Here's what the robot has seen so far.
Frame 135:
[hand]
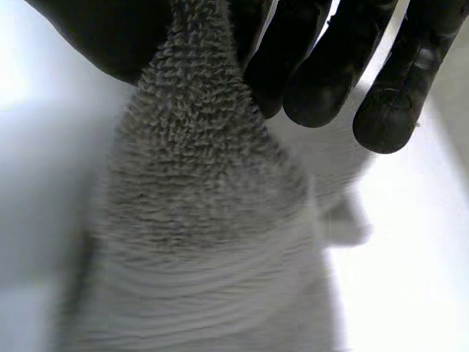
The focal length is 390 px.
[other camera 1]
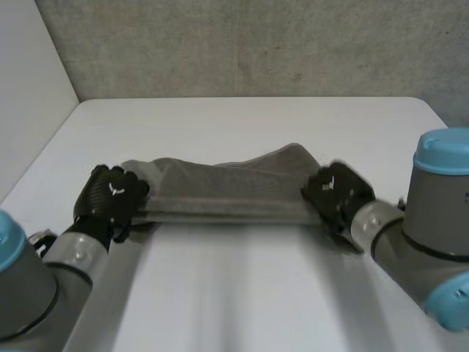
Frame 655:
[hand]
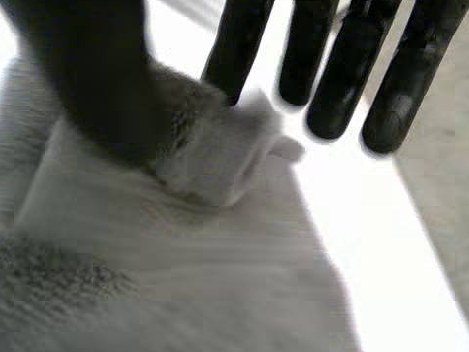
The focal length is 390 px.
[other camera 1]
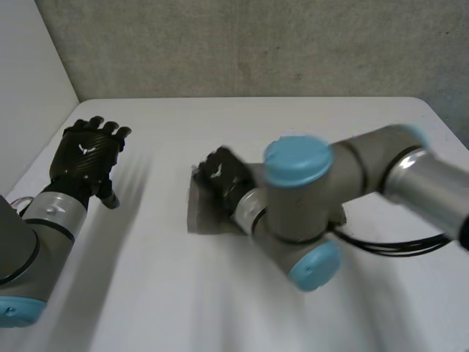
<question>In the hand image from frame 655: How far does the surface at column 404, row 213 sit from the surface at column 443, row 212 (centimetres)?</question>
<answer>8.6 cm</answer>
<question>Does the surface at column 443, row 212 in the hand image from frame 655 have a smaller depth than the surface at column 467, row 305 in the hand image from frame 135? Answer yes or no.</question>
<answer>No</answer>
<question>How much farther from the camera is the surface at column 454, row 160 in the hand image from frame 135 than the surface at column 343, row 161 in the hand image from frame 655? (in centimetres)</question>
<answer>14.2 cm</answer>
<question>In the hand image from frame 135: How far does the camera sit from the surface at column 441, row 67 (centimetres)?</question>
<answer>61.7 cm</answer>
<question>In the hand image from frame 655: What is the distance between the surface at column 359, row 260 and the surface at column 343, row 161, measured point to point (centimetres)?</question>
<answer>13.1 cm</answer>
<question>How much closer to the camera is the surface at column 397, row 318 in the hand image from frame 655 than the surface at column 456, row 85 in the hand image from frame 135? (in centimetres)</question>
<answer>22.1 cm</answer>
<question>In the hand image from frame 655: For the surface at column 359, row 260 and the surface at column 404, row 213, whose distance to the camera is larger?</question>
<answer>The surface at column 404, row 213</answer>
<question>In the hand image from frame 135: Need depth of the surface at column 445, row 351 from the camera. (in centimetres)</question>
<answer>36.3 cm</answer>
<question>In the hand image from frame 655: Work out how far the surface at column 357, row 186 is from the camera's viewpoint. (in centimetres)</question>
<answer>46.0 cm</answer>
